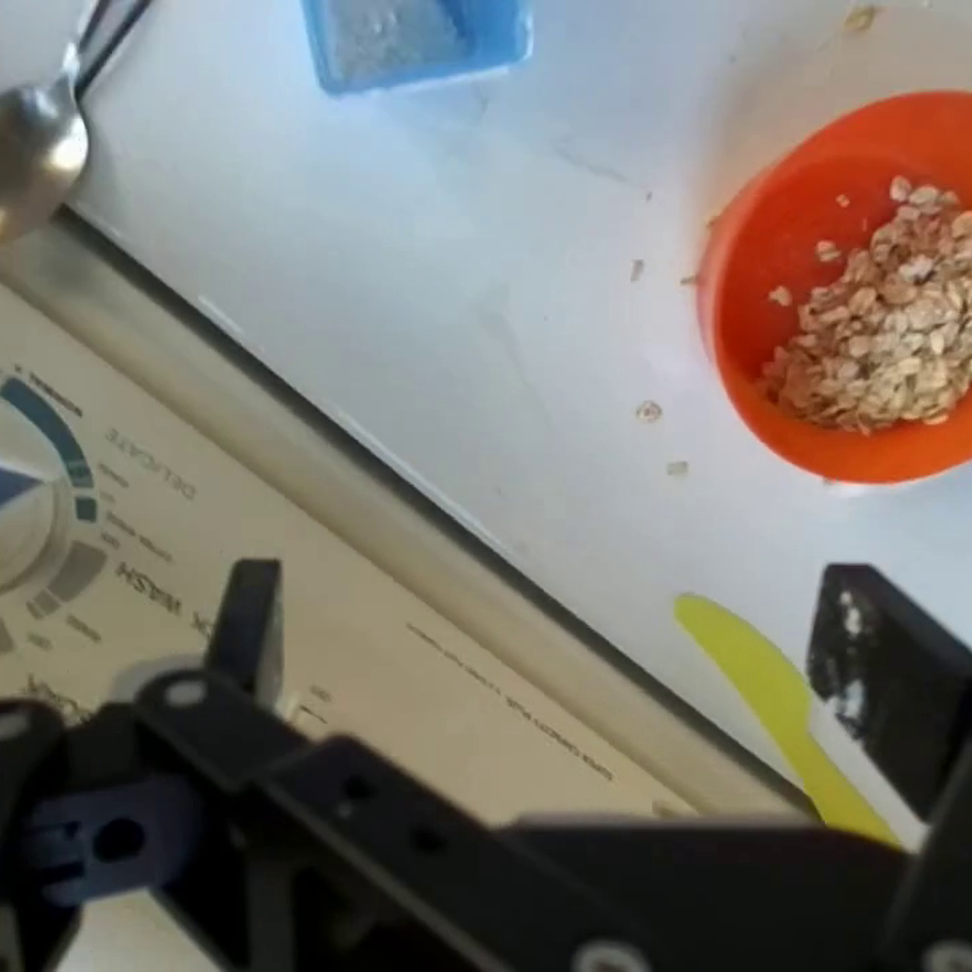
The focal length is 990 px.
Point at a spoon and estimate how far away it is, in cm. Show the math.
Position in the image: (24, 162)
Opposite edges: (3, 90), (89, 133)
Size in pixels = sqrt((89 - 3)^2 + (133 - 90)^2) = 96 px
Actual size: about 2.9 cm
Distance from the camera = focal length * actual size / size in pixels = 990 * 2.9 / 96 = 29.9 cm
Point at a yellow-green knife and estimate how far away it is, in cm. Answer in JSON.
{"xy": [768, 704], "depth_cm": 39.5}
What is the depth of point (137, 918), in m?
0.22
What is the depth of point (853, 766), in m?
0.41
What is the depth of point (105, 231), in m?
0.33
